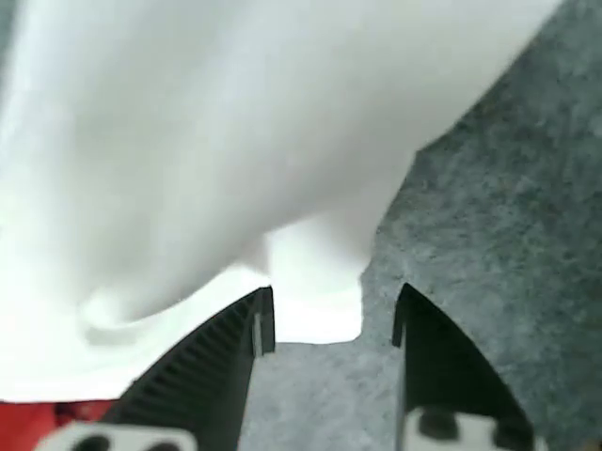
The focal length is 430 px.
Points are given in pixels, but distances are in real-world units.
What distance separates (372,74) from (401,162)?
0.089 ft

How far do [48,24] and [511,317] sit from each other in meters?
0.16

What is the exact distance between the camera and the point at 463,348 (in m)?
0.10

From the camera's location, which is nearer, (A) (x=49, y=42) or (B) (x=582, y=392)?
(A) (x=49, y=42)

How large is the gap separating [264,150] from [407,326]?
0.06 metres

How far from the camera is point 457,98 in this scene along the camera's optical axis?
0.386ft

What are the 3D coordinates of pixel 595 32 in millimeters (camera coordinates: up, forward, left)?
(48, 107, -76)

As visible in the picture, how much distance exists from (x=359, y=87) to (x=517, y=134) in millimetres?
48

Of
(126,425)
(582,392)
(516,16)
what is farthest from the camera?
(582,392)

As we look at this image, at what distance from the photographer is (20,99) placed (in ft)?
0.36

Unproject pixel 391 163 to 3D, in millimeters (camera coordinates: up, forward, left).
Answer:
(17, 127, -29)

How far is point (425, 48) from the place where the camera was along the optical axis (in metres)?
0.11

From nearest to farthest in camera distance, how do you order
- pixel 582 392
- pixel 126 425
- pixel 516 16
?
pixel 126 425
pixel 516 16
pixel 582 392

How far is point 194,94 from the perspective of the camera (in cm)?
11.4

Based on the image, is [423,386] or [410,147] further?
[410,147]

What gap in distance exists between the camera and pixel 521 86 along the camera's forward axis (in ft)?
0.38

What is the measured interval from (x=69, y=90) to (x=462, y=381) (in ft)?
0.38

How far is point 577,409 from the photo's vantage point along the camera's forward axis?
0.491 feet

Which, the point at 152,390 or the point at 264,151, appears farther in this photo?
the point at 264,151

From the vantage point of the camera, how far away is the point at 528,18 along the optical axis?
0.353 ft

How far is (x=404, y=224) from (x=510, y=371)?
0.07 m

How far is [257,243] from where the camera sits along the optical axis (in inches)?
5.50

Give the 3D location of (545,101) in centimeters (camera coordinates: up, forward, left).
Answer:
(3.3, 11.8, -6.9)
